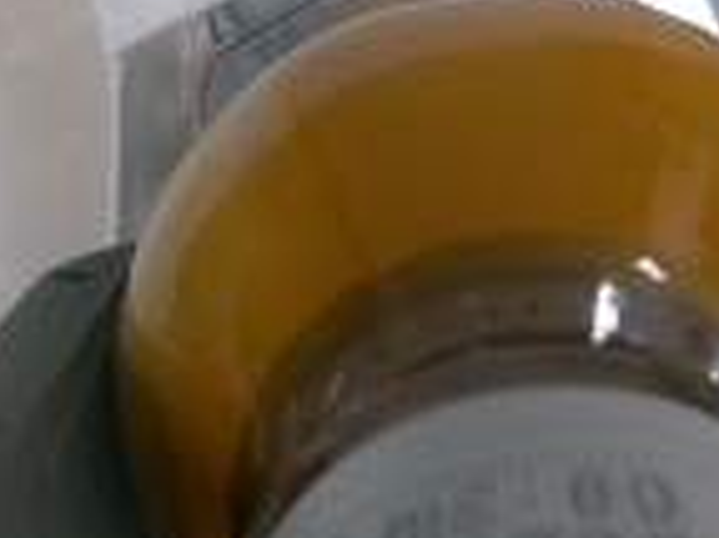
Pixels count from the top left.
pixel (x=625, y=344) distance from lens: 70 mm
pixel (x=143, y=158) distance from lens: 152 mm
pixel (x=701, y=369) distance from lens: 69 mm
pixel (x=455, y=138) distance from lens: 76 mm
pixel (x=515, y=32) distance from lens: 78 mm
